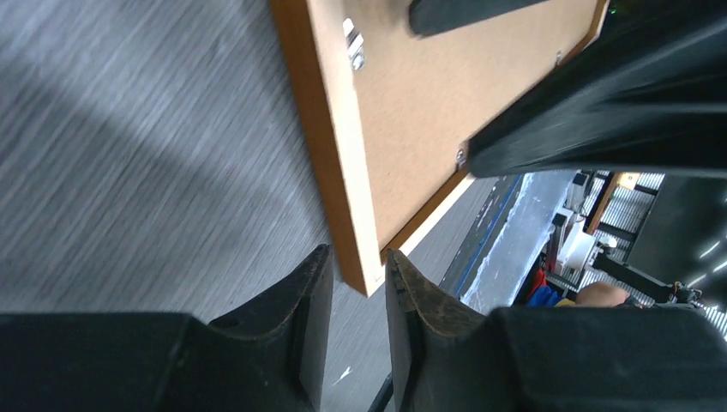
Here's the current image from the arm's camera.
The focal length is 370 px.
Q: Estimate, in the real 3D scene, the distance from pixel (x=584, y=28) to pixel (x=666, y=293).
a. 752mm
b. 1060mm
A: a.
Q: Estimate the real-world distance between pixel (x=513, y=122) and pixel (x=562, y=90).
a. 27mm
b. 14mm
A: b.
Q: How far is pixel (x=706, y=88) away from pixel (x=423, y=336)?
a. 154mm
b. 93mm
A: b.
